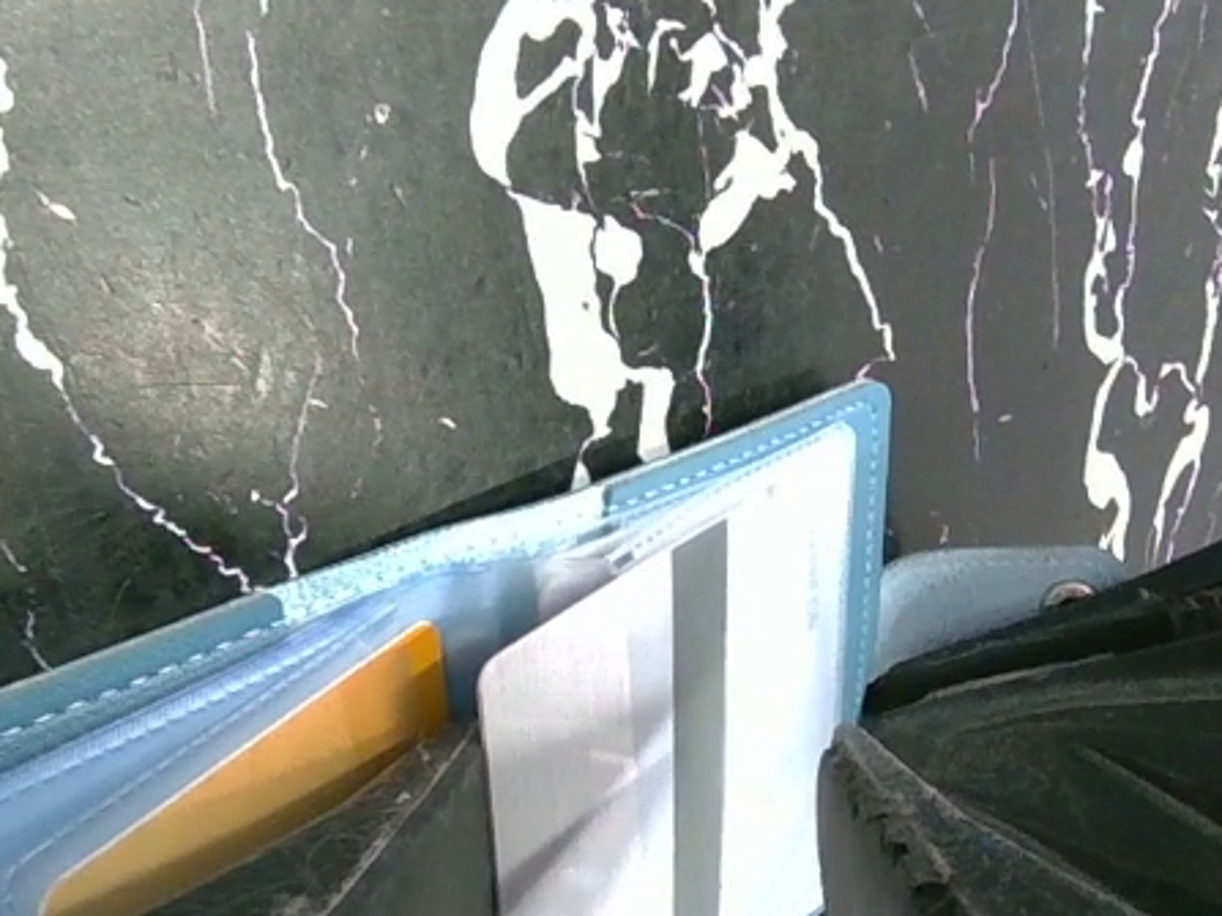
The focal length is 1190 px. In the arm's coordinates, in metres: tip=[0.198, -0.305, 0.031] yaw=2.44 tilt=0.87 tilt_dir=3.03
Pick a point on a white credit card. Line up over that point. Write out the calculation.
White credit card: pixel (660, 698)
Going straight down, the gripper lands at: (608, 718)
Gap right in the image ~ 0.011 m
Gap up in the image ~ -0.002 m
Image right, in the arm's axes = (cos(yaw), sin(yaw)) = (cos(2.44), sin(2.44)) = (-0.764, 0.645)
Image up, in the arm's axes = (-sin(yaw), cos(yaw)) = (-0.645, -0.764)
Move = gap right * image right + gap up * image up = 0.011 * (-0.764, 0.645) + (-0.002) * (-0.645, -0.764) = (-0.007, 0.009) m
Goal = tip + move = (0.198, -0.305) + (-0.007, 0.009) = (0.191, -0.296) m
Distance to move = sqrt((-0.007)**2 + 0.009**2) = 0.011 m
Already lined up (within 0.02 m)? 0.011 < 0.02, so yes
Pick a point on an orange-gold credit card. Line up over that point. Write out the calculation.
Orange-gold credit card: pixel (291, 777)
Going straight down, the gripper lands at: (608, 718)
Gap right in the image ~ -0.043 m
Gap up in the image ~ 0.011 m, after correcting for the viewing angle (in raw pixels, the point is below the landing spot)
Image right, in the arm's axes = (cos(yaw), sin(yaw)) = (cos(2.44), sin(2.44)) = (-0.764, 0.645)
Image up, in the arm's axes = (-sin(yaw), cos(yaw)) = (-0.645, -0.764)
Move = gap right * image right + gap up * image up = -0.043 * (-0.764, 0.645) + 0.011 * (-0.645, -0.764) = (0.026, -0.036) m
Goal = tip + move = (0.198, -0.305) + (0.026, -0.036) = (0.224, -0.341) m
Distance to move = sqrt(0.026**2 + (-0.036)**2) = 0.044 m
Already lined up (within 0.02 m)? 0.044 >= 0.02, so no
